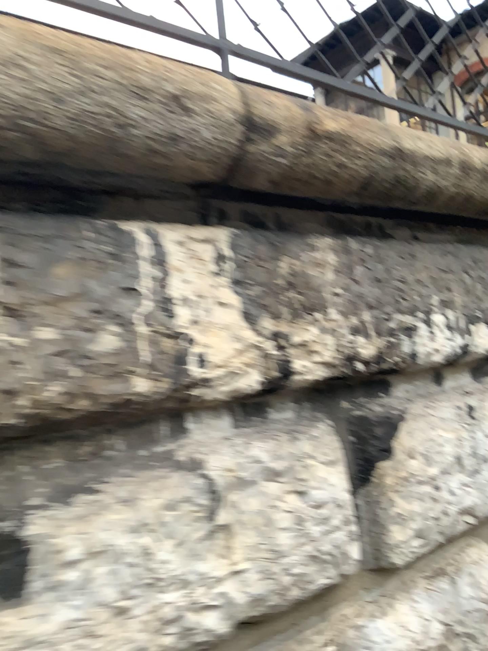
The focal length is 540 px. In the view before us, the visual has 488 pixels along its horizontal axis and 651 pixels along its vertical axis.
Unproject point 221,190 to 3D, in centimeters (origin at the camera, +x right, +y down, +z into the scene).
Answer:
(-5, -27, 116)

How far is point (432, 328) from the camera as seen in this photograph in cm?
142

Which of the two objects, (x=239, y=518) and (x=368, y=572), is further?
(x=368, y=572)

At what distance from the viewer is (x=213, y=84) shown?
3.02ft

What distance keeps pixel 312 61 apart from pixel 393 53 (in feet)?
1.21

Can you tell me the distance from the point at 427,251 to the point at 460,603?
0.87m

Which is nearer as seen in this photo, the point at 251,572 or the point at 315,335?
the point at 251,572

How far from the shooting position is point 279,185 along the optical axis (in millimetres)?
1126

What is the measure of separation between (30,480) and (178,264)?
430 millimetres

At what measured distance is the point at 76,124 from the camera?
78cm

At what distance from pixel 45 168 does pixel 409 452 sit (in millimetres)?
1012

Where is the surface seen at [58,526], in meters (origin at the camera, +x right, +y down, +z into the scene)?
(-0.27, 0.30, 0.79)

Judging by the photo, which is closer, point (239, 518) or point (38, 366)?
point (38, 366)

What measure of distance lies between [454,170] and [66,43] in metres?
0.97

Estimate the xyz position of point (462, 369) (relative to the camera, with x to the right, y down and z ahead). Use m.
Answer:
(0.65, 0.15, 1.61)

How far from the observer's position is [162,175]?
0.94 m

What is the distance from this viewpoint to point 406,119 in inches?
60.6

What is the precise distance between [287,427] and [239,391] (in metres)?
0.15

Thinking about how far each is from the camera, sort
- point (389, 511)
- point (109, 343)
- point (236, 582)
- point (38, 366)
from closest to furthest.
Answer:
point (38, 366)
point (109, 343)
point (236, 582)
point (389, 511)

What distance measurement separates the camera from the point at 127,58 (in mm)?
829

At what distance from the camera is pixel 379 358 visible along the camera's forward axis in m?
1.28

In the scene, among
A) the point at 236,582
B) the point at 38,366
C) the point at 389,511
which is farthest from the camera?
the point at 389,511

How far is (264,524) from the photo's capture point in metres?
1.01
